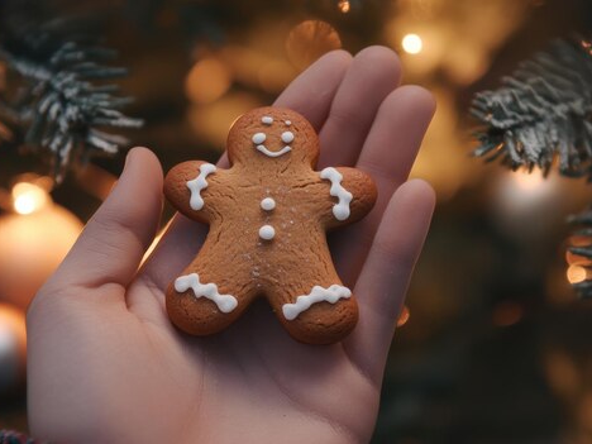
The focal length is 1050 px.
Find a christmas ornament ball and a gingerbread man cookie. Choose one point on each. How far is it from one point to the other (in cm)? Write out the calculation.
Christmas ornament ball: pixel (20, 253), depth: about 42.6 cm
Gingerbread man cookie: pixel (268, 232), depth: about 39.5 cm
Difference in the image plane: about 10.2 cm
Depth difference = 42.6 - 39.5 = 3.1 cm
Total distance = sqrt(difference in the image plane^2 + depth difference^2) = sqrt(10.2^2 + 3.1^2) = 10.7 cm
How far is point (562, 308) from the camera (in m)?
0.449
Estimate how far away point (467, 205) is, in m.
0.462
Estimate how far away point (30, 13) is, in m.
0.402
